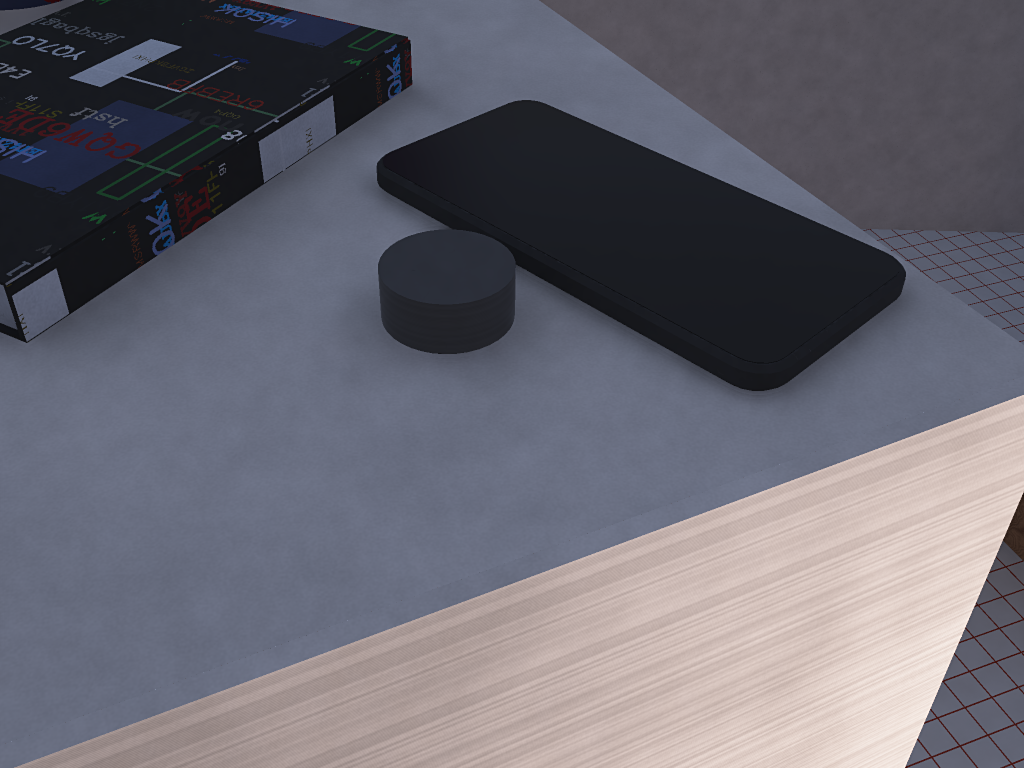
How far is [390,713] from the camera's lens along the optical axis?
223 millimetres

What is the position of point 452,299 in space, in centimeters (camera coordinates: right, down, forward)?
(-1.4, -2.0, 26.7)

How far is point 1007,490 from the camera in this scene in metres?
0.291

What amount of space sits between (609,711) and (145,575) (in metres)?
0.113

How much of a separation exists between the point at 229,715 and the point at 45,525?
0.060m

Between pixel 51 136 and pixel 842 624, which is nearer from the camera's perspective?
pixel 842 624

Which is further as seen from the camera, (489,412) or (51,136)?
(51,136)

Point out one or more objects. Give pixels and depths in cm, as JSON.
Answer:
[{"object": "book", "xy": [159, 130], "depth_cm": 32.9}, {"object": "cap", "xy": [447, 291], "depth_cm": 26.9}]

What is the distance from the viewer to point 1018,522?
2.067 m

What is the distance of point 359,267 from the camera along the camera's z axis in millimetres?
305

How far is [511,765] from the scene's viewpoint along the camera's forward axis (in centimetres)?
25.7

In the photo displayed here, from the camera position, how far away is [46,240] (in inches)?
11.01

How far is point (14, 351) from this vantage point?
272 millimetres

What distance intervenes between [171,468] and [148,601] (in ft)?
0.123

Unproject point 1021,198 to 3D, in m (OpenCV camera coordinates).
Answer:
(1.366, -0.497, 2.958)

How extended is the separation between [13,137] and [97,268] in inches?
2.61

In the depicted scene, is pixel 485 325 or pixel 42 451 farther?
pixel 485 325

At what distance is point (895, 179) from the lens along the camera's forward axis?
115.33 inches
